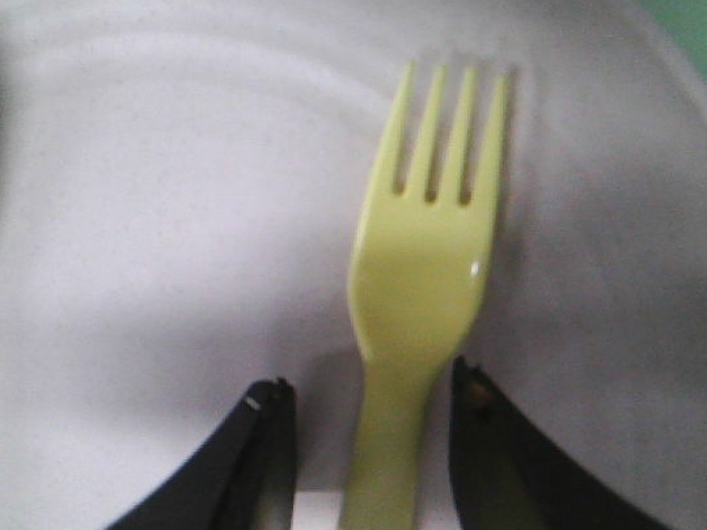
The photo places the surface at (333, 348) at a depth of 130 millimeters.
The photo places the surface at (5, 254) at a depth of 133 millimeters.
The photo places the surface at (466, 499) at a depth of 104 millimeters.
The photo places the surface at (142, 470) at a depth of 139 millimeters.
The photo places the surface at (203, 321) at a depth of 133 millimeters.
